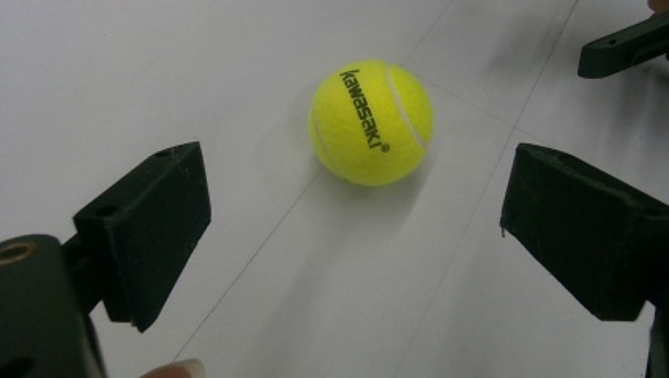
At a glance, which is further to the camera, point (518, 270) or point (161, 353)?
point (518, 270)

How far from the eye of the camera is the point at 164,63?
237 mm

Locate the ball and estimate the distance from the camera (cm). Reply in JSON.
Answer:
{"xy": [371, 120], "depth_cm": 15.6}

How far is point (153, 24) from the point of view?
25.3cm

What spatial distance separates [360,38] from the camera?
0.879 ft

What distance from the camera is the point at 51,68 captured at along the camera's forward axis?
0.743 feet

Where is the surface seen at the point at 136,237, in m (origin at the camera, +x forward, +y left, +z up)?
(0.066, 0.038, -0.009)

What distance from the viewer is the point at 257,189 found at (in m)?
0.201

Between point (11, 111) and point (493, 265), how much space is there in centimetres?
30.3

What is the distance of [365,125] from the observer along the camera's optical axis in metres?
0.157

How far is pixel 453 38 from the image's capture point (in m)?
0.279

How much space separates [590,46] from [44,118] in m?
0.315

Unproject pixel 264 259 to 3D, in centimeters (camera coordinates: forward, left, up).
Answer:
(18.3, 3.8, -3.7)

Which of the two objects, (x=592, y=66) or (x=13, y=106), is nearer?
(x=592, y=66)

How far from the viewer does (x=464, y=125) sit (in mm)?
238

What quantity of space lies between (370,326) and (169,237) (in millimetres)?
125

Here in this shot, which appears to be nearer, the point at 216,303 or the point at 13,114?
the point at 216,303

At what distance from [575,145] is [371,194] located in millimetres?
154
